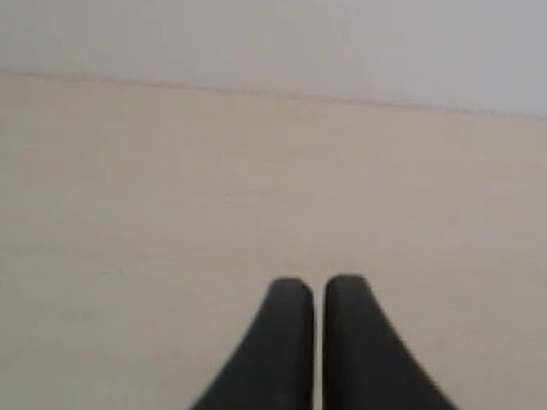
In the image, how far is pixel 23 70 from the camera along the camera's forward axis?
687 mm

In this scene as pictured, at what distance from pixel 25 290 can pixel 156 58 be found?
278 mm

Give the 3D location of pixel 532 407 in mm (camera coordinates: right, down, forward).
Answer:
(130, 101, 416)

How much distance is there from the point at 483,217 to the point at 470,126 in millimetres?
149

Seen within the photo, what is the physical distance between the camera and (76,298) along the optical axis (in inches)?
17.93

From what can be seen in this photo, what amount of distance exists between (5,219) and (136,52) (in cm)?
21.7

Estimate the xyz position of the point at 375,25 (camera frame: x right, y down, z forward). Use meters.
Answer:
(0.084, -0.148, 0.657)

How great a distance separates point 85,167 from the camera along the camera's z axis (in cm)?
57.4

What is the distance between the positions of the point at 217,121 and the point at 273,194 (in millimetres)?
115

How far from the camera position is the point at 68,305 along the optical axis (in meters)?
0.451

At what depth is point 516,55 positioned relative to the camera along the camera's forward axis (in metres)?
0.671

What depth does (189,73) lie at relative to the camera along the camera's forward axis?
26.99 inches

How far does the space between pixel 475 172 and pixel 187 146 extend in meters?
0.220

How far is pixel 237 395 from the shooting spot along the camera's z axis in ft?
0.284

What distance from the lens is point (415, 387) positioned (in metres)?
0.088

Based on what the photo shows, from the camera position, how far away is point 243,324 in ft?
1.473

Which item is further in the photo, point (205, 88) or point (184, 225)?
point (205, 88)

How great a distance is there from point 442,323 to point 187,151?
9.35 inches

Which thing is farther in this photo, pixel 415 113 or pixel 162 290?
pixel 415 113

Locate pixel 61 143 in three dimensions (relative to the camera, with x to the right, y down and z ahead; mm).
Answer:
(-153, -46, 601)
